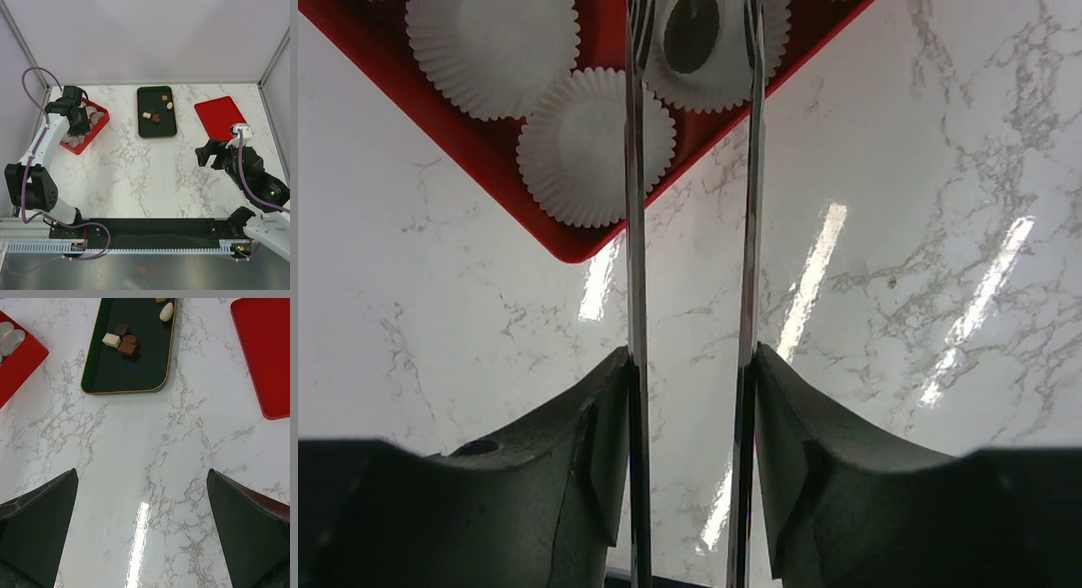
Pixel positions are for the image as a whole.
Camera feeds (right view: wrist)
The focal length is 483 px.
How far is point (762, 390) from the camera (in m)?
0.12
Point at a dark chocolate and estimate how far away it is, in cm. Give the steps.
Location: (693, 30)
Edges: (665, 36), (717, 36)
Span in pixels = 717 - 665 = 52 px
Real span ~ 2.5 cm
Distance = focal length * real span / span in pixels = 483 * 2.5 / 52 = 23.2 cm
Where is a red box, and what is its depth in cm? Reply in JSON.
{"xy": [435, 116], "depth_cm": 21.4}
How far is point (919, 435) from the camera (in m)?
0.34
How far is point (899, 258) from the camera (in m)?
0.29
